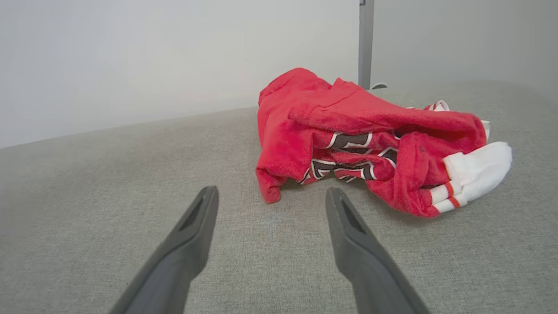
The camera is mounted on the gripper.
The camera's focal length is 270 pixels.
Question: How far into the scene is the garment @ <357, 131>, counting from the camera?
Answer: 0.227 metres or so.

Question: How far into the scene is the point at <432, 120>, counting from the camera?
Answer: 0.219 metres or so.

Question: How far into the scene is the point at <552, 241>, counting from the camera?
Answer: 0.199 metres or so.

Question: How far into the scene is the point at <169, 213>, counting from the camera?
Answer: 0.265 metres or so.

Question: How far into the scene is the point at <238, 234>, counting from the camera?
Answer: 0.237 metres or so.

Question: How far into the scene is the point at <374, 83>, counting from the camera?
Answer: 0.655 metres or so.

